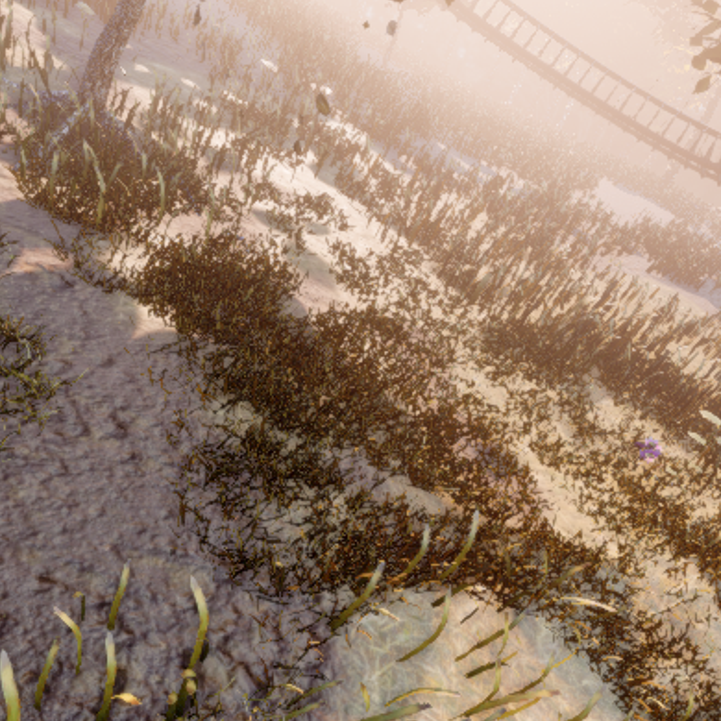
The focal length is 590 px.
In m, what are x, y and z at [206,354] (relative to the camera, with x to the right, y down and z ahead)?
(-2.39, -0.05, 9.12)

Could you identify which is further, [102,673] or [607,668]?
[607,668]

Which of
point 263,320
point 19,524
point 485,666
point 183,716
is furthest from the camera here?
point 263,320

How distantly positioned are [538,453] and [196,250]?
798 cm

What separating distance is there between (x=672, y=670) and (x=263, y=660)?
6430 millimetres

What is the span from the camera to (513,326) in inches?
634

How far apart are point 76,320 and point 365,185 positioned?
13915mm

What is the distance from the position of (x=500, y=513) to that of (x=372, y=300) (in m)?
6.47

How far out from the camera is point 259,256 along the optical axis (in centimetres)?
1351

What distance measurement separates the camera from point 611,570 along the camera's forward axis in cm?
891

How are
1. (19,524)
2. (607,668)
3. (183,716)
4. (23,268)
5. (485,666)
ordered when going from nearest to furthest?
1. (183,716)
2. (19,524)
3. (485,666)
4. (607,668)
5. (23,268)

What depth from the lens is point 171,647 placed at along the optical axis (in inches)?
199

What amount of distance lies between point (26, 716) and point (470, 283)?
14.3 m

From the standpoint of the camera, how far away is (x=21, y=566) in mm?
5166

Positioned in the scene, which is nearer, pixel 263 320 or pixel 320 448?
pixel 320 448

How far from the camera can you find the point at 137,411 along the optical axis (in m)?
7.67

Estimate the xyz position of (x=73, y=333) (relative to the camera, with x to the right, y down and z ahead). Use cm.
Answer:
(-416, -34, 852)

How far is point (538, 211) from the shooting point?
25.9m

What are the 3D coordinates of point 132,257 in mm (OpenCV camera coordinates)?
(-4204, -1805, 11080)

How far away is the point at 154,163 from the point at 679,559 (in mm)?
13084

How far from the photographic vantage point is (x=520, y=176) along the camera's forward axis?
108 ft

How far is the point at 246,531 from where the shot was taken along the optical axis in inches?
261

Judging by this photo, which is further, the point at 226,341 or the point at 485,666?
the point at 226,341
